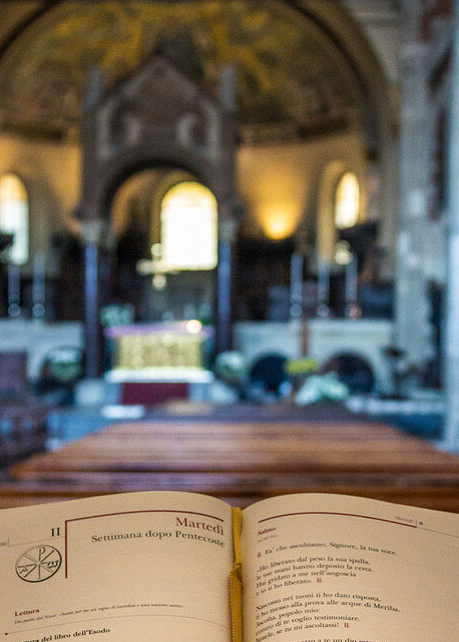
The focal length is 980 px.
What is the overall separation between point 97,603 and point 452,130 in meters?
13.2

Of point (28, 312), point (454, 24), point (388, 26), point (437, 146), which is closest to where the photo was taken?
point (454, 24)

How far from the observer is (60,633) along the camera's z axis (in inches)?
45.9

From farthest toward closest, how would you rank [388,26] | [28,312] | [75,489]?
[28,312] → [388,26] → [75,489]

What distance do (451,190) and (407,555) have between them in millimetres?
12787

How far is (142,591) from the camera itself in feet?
3.90

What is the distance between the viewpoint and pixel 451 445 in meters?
13.3

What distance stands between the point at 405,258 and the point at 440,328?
138 inches

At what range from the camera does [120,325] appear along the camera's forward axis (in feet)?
66.0

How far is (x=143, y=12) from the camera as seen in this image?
1015 inches

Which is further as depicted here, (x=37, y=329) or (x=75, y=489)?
(x=37, y=329)

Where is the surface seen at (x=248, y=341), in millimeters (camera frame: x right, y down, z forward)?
(409, 449, 21543)

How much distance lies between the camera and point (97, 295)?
20.3 m

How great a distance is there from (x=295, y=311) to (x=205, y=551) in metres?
21.3

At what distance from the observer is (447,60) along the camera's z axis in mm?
15736

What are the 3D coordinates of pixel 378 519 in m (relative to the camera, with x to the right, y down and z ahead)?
(0.20, 0.26, 1.28)

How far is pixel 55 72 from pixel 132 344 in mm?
11658

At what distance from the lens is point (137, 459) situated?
4029 millimetres

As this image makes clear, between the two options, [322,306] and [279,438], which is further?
[322,306]

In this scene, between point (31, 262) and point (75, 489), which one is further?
point (31, 262)

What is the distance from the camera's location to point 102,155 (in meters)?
20.7

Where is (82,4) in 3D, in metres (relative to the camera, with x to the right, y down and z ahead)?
(-3.57, -7.67, 24.45)

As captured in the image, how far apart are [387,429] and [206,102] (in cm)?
1523
